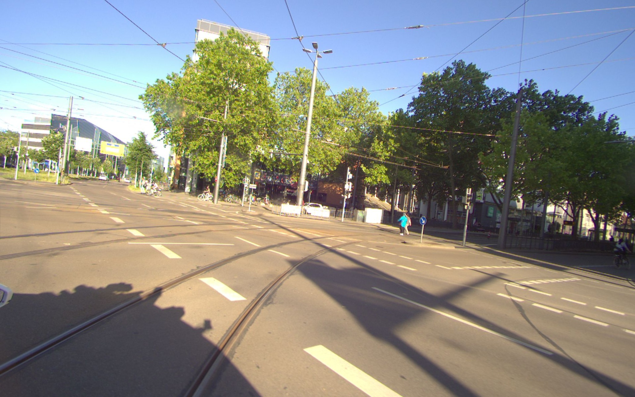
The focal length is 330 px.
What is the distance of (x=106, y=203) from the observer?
18586mm

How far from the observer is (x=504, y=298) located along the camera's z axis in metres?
7.18

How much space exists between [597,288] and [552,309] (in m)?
6.15

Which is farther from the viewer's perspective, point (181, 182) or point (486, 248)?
point (181, 182)

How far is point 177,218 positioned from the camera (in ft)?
50.0

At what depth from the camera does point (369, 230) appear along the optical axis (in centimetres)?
2449

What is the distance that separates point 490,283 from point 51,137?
183ft

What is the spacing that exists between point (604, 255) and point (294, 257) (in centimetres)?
3534

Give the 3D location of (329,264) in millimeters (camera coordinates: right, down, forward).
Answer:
(269, 1382, 8154)

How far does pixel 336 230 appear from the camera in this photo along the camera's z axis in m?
19.7

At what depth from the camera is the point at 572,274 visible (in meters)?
14.2

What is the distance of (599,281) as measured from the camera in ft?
42.5

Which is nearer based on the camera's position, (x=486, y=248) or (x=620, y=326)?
(x=620, y=326)

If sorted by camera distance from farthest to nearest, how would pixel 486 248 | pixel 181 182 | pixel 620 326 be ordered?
pixel 181 182, pixel 486 248, pixel 620 326

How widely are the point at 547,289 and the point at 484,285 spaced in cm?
225

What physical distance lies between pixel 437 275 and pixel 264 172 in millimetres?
67981

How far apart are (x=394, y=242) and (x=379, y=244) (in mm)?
2006

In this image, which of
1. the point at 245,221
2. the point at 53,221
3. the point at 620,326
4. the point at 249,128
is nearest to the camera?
the point at 620,326

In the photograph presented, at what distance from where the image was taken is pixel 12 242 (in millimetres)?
6306

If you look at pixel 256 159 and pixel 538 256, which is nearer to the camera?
pixel 538 256

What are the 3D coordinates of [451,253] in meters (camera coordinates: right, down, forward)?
(6.25, 2.09, 15.42)

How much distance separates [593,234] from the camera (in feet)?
220

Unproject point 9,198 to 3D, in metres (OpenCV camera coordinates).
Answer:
(-14.02, -0.39, 14.77)
